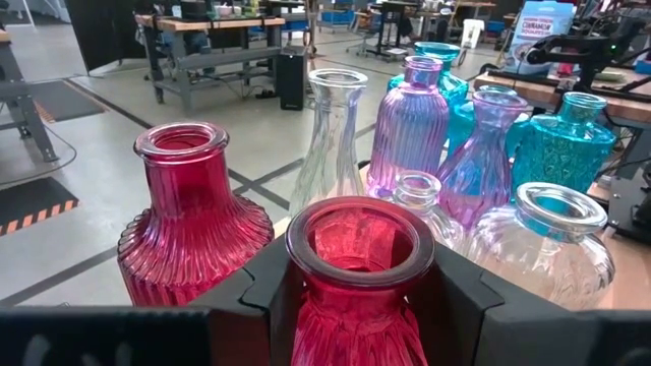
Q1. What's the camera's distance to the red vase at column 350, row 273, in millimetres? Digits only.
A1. 74

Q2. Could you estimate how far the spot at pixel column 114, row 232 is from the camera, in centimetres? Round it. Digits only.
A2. 171

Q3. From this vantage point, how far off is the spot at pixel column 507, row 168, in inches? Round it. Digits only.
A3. 10

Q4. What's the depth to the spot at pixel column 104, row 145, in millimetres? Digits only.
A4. 2554

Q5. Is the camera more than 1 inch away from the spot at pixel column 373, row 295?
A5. Yes.

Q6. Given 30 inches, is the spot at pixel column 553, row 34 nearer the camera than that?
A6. No.

